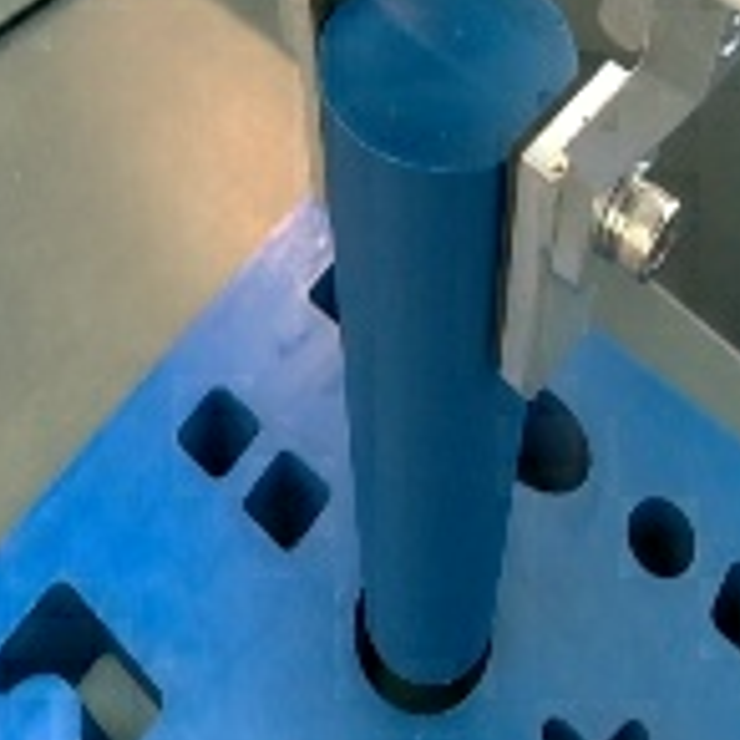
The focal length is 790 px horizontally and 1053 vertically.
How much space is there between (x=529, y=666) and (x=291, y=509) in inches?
3.86

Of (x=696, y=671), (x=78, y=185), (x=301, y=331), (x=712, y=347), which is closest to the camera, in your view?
(x=696, y=671)

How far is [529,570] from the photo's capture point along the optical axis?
25.0cm

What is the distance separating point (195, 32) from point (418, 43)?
0.360 meters

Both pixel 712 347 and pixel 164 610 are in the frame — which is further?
pixel 712 347

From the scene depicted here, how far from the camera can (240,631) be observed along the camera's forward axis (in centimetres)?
24.3

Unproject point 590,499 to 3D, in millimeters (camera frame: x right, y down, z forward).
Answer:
(74, 32, 260)

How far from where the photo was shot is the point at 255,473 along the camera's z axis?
10.52 inches

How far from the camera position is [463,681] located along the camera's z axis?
23.4 centimetres

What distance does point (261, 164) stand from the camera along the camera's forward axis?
1.316 feet

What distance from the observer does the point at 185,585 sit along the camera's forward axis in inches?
9.84

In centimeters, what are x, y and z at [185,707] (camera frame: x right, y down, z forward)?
(-5.5, 7.5, 23.2)

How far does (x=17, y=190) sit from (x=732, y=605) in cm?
34.9

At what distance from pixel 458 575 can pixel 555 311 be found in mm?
65

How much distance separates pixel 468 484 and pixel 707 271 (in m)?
0.232

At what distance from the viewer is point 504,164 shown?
0.359 feet

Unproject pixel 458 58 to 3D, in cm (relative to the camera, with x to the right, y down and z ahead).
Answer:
(1.3, -3.4, 11.8)

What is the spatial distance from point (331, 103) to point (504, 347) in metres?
0.040

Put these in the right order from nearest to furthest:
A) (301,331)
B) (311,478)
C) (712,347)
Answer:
1. (311,478)
2. (301,331)
3. (712,347)

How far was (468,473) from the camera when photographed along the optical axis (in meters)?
0.150

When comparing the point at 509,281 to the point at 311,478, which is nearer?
the point at 509,281

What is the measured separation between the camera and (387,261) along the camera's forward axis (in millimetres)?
121

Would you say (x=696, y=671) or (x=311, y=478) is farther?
(x=311, y=478)
